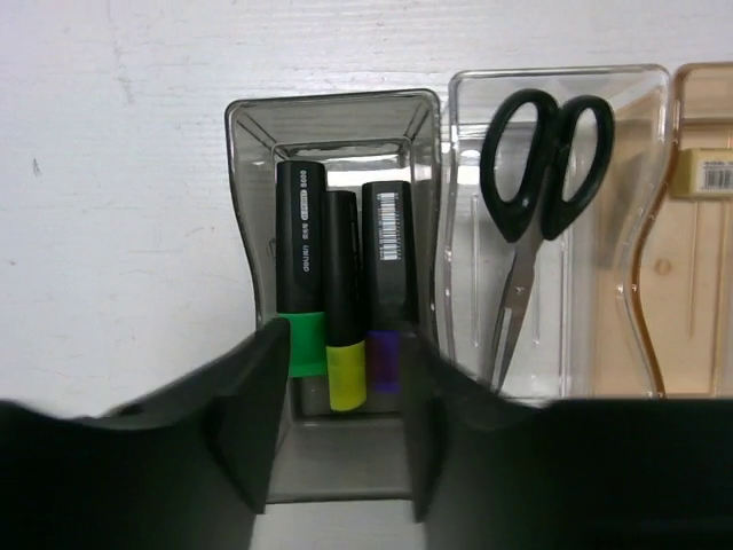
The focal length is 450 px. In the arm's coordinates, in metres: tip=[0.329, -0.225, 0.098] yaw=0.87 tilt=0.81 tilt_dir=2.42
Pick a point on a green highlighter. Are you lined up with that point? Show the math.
Green highlighter: at (301, 178)
Going straight down, the gripper lands at: (344, 304)
Error right in the image ≈ -0.020 m
Error up in the image ≈ 0.060 m
Image right, in the arm's axes = (cos(yaw), sin(yaw)) = (cos(0.87), sin(0.87)) = (0.645, 0.764)
Image up, in the arm's axes = (-sin(yaw), cos(yaw)) = (-0.764, 0.645)
Move = error right * image right + error up * image up = -0.020 * (0.645, 0.764) + 0.060 * (-0.764, 0.645) = (-0.059, 0.023) m
Target = tip + move = (0.329, -0.225) + (-0.059, 0.023) = (0.270, -0.202) m
Distance to move = sqrt((-0.059)^2 + 0.023^2) = 0.063 m
Lined up (within 0.02 m)? 0.063 >= 0.02, so no
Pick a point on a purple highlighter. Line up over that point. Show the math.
Purple highlighter: at (387, 237)
Going straight down, the gripper lands at: (344, 304)
Error right in the image ≈ 0.020 m
Error up in the image ≈ 0.032 m
Image right, in the arm's axes = (cos(yaw), sin(yaw)) = (cos(0.87), sin(0.87)) = (0.645, 0.764)
Image up, in the arm's axes = (-sin(yaw), cos(yaw)) = (-0.764, 0.645)
Move = error right * image right + error up * image up = 0.020 * (0.645, 0.764) + 0.032 * (-0.764, 0.645) = (-0.012, 0.036) m
Target = tip + move = (0.329, -0.225) + (-0.012, 0.036) = (0.317, -0.189) m
Distance to move = sqrt((-0.012)^2 + 0.036^2) = 0.038 m
Lined up before the move (within 0.02 m)? 0.038 >= 0.02, so no
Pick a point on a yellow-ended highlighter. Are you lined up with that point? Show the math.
Yellow-ended highlighter: at (341, 251)
Going straight down, the gripper lands at: (344, 304)
Error right in the image ≈ -0.001 m
Error up in the image ≈ 0.025 m
Image right, in the arm's axes = (cos(yaw), sin(yaw)) = (cos(0.87), sin(0.87)) = (0.645, 0.764)
Image up, in the arm's axes = (-sin(yaw), cos(yaw)) = (-0.764, 0.645)
Move = error right * image right + error up * image up = -0.001 * (0.645, 0.764) + 0.025 * (-0.764, 0.645) = (-0.020, 0.015) m
Target = tip + move = (0.329, -0.225) + (-0.020, 0.015) = (0.309, -0.210) m
Distance to move = sqrt((-0.020)^2 + 0.015^2) = 0.025 m
Lined up (within 0.02 m)? 0.025 >= 0.02, so no
